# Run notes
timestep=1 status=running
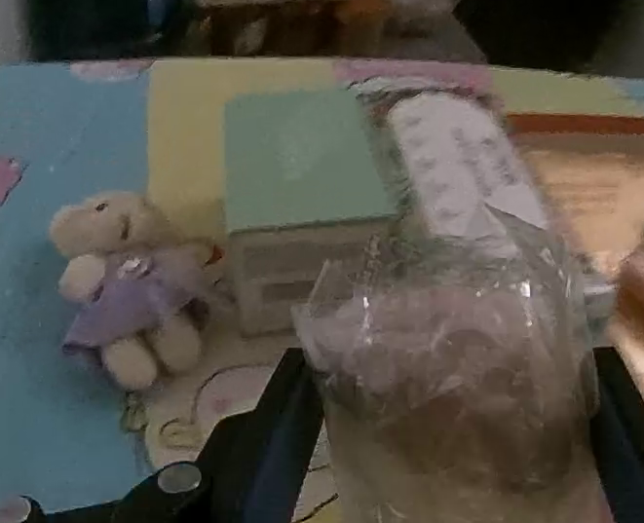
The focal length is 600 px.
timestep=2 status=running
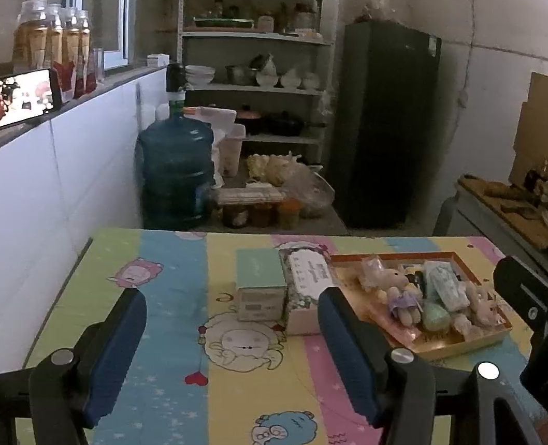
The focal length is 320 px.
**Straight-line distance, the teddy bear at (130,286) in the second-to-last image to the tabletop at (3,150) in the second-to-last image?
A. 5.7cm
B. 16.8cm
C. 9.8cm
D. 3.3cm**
B

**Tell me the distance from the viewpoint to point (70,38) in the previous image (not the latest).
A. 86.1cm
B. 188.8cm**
A

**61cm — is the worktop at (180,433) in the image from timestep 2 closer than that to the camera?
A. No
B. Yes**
B

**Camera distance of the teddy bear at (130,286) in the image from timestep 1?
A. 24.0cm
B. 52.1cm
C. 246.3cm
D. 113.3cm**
A

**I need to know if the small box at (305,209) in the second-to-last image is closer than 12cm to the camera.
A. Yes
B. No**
B

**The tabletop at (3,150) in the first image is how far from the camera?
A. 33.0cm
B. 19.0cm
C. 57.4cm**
A

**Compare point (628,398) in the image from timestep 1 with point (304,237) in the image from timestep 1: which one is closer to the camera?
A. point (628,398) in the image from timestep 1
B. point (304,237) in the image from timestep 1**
A

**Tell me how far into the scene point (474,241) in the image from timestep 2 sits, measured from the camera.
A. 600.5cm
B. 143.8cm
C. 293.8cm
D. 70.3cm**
D

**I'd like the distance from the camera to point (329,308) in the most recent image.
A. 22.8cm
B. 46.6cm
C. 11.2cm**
C

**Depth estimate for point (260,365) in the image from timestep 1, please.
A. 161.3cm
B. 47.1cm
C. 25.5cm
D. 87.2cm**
C

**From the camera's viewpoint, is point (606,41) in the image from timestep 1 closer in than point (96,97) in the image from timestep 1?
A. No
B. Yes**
A

